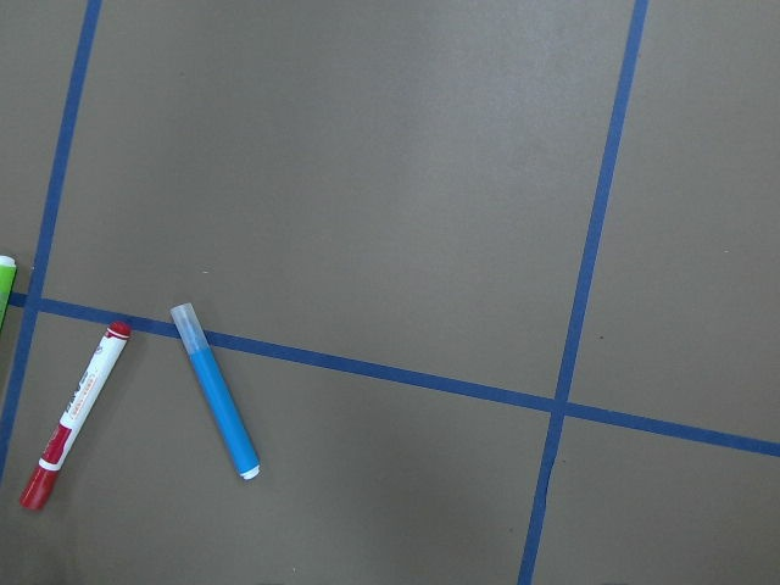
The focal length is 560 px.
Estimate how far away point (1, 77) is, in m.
0.41
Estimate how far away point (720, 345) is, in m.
0.42
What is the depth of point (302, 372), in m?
0.41
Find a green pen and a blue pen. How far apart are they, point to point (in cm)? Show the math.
Green pen: pixel (6, 262), depth: about 40.2 cm
Blue pen: pixel (212, 383), depth: about 40.1 cm
Offset across the image: about 17.2 cm
Depth offset = 40.2 - 40.1 = 0.1 cm
Straight-line distance = sqrt(offset across the image^2 + depth offset^2) = sqrt(17.2^2 + 0.1^2) = 17.2 cm
